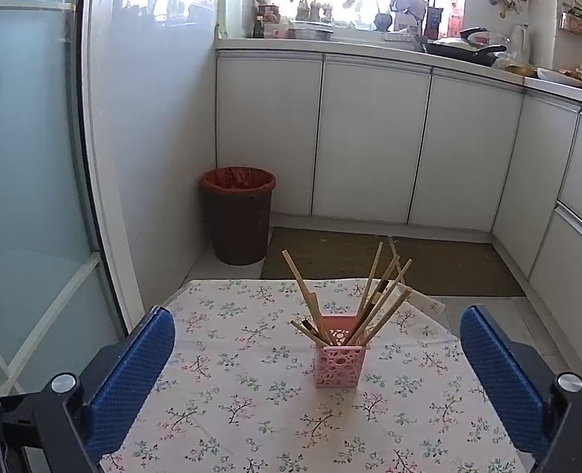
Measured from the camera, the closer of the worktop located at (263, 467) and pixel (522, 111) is the worktop located at (263, 467).
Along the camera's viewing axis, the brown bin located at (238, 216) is 116.2 cm out.
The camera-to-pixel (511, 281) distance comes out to 118.7 cm.
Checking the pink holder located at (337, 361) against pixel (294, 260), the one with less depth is the pink holder located at (337, 361).
